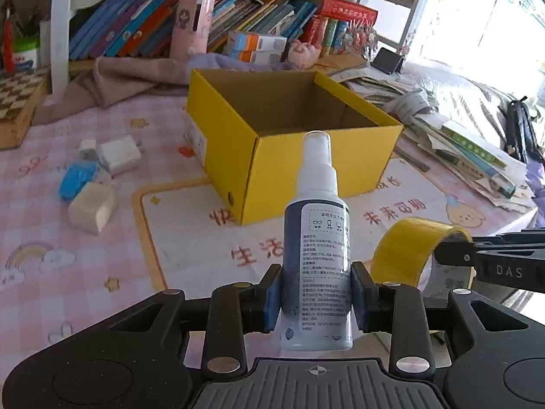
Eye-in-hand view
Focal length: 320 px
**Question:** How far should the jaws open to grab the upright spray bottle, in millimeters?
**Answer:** 28

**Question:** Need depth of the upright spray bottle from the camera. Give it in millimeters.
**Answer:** 132

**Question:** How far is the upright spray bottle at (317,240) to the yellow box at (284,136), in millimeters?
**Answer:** 208

